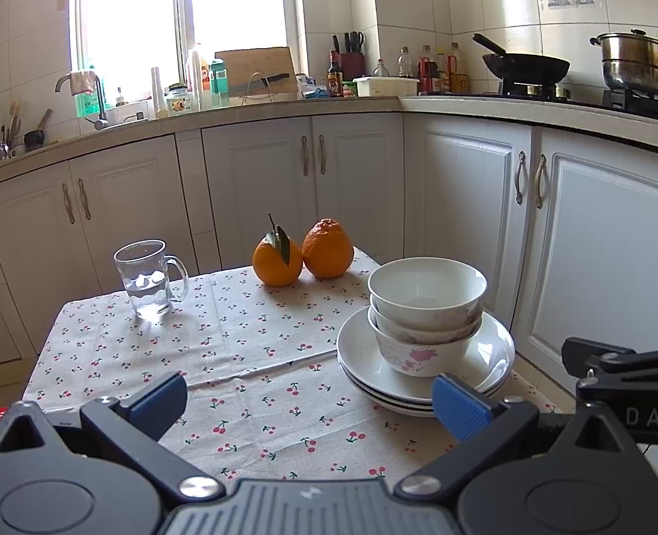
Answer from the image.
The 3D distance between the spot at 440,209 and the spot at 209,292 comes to 0.97 m.
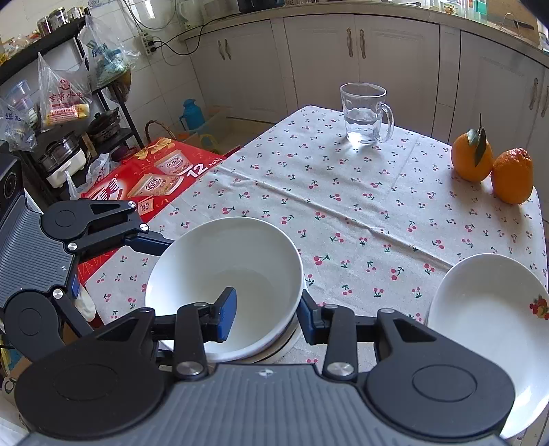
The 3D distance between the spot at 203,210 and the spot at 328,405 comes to 0.35 m.
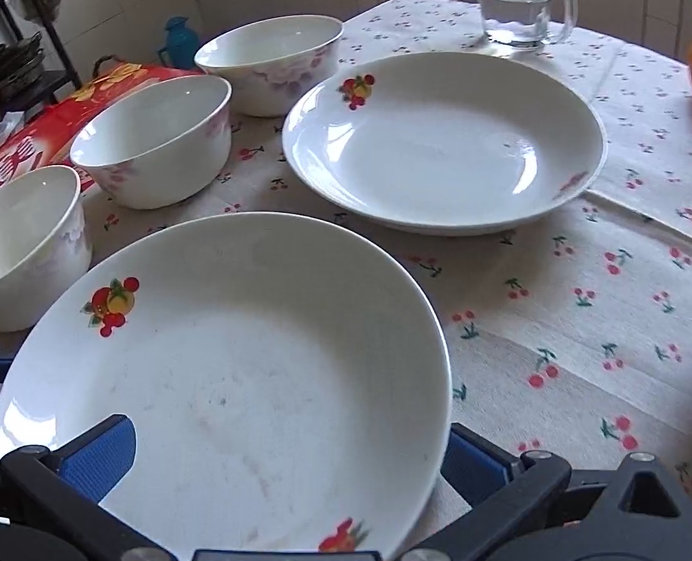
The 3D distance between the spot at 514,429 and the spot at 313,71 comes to 0.25 m.
